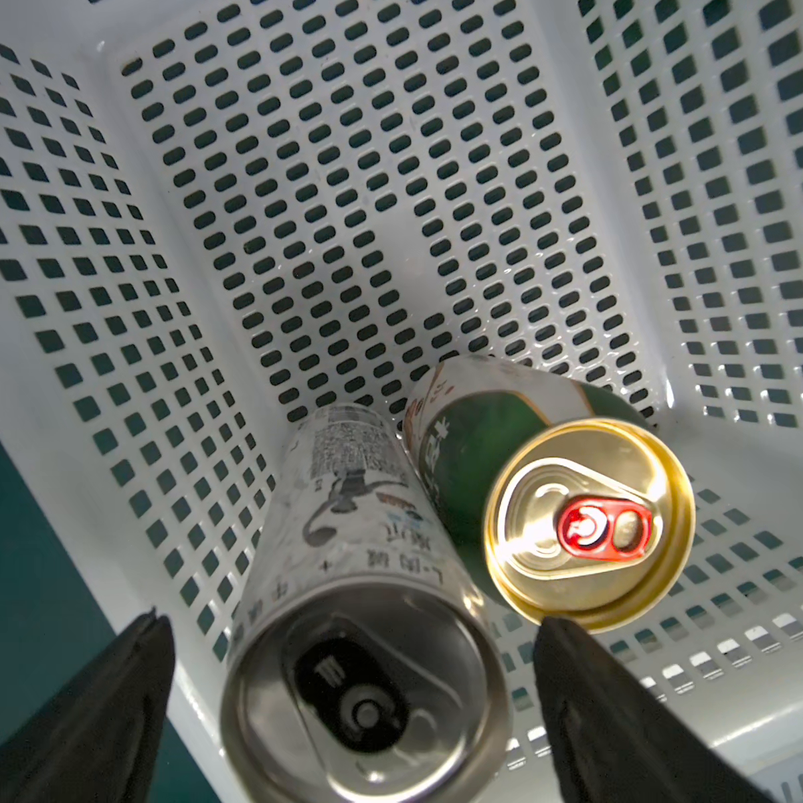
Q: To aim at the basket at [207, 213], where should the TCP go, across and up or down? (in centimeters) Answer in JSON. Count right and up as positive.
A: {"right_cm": -6.7, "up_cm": 6.3}
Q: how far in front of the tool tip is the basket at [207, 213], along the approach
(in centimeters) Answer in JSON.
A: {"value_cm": 15.4}
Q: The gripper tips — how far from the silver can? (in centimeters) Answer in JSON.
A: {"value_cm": 1.5}
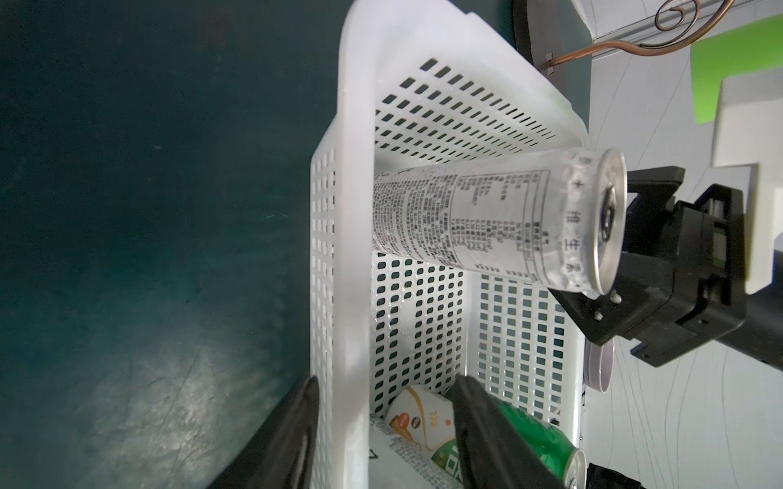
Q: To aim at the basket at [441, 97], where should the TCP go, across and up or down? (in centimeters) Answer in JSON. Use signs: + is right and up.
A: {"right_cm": 2.8, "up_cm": 8.5}
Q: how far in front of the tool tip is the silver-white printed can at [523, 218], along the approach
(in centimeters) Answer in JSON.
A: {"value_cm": 3.4}
